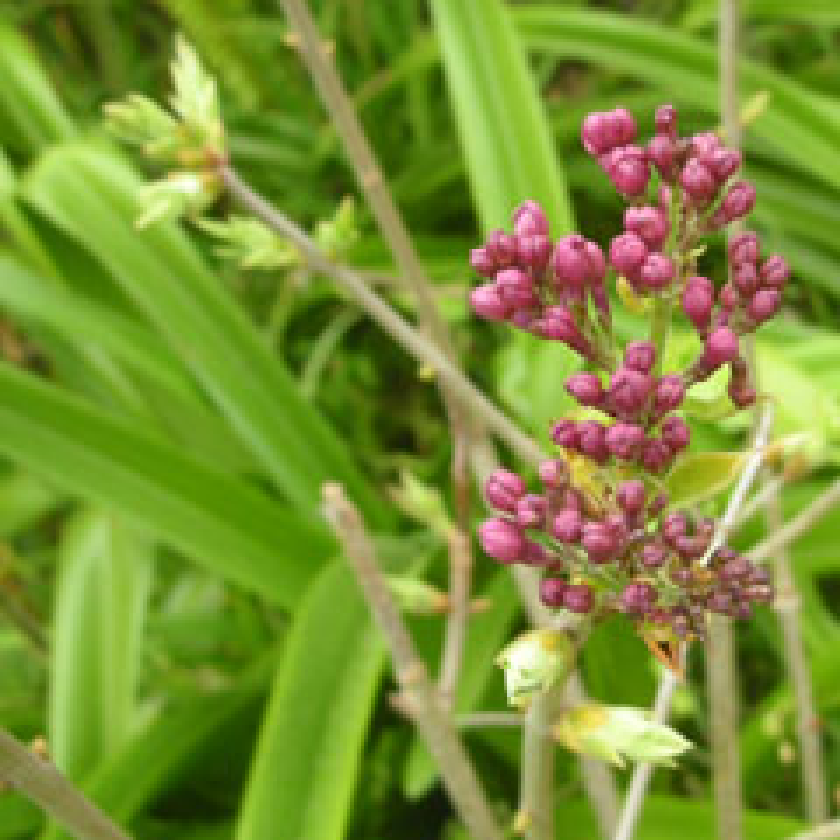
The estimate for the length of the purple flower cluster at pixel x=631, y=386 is 7.7 centimetres.
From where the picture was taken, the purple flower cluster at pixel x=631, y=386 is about 34.7 centimetres away.
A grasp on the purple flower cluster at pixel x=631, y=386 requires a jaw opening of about 4.3 centimetres.
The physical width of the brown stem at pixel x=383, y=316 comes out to 0.5 centimetres.
